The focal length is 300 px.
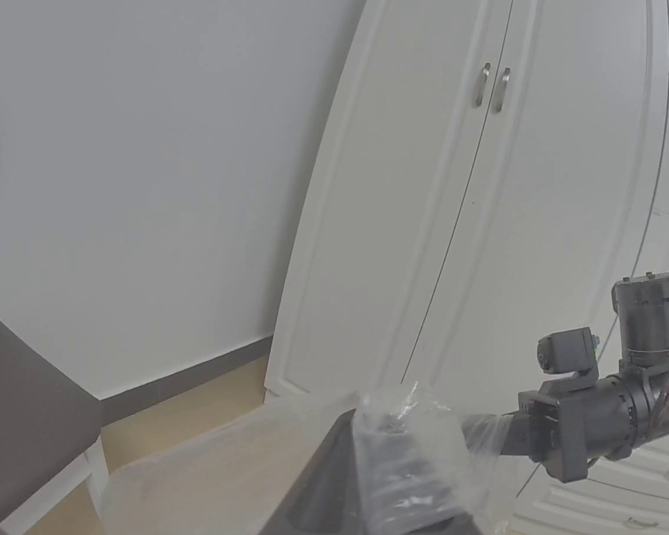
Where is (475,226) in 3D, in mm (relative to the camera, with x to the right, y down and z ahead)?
(300, -87, 599)

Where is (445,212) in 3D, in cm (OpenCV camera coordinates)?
(24.3, -12.1, 62.8)

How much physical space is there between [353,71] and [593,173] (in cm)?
62.7

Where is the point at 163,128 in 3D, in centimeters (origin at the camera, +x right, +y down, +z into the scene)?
(-38.6, -30.2, 59.3)

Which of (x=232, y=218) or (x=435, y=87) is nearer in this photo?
(x=435, y=87)

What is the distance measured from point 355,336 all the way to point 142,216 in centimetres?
58.6

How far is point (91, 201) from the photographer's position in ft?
1.70

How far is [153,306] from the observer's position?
734mm

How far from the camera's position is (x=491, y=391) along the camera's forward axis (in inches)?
23.83

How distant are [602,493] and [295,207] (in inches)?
50.73

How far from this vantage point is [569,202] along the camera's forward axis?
0.50m

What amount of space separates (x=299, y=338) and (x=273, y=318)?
1.294 feet

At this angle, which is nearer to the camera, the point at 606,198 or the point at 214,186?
the point at 606,198

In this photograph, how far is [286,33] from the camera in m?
0.75

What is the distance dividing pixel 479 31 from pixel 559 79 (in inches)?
8.68

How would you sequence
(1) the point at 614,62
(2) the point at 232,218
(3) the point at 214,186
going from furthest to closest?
(2) the point at 232,218 → (3) the point at 214,186 → (1) the point at 614,62

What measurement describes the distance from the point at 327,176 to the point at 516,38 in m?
0.57

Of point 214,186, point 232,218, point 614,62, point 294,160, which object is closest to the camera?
point 614,62

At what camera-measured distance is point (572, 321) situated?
1.679 feet

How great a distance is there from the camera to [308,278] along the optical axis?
2.681 feet

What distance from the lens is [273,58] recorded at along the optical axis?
0.76m

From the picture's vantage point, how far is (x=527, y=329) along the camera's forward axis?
56.0 cm

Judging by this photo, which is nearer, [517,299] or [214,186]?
[517,299]
